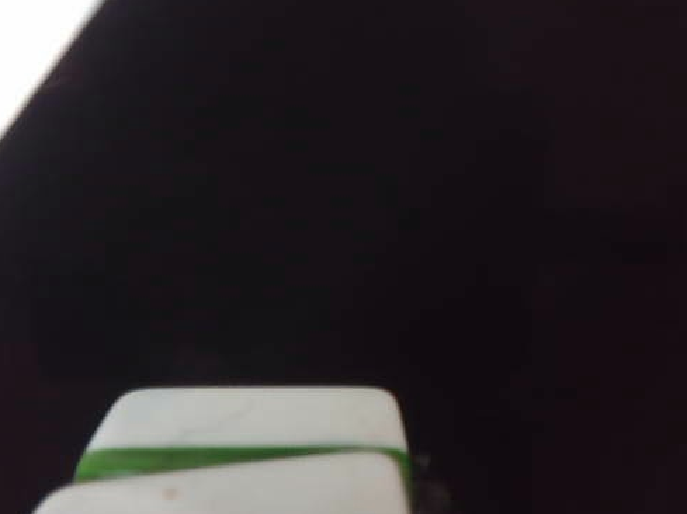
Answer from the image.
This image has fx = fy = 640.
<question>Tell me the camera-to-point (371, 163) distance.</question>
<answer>14.6 centimetres</answer>
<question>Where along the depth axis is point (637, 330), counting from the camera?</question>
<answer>15.8 centimetres</answer>
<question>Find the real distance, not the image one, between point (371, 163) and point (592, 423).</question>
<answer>8.6 centimetres</answer>
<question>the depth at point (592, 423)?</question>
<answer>16.4 centimetres</answer>
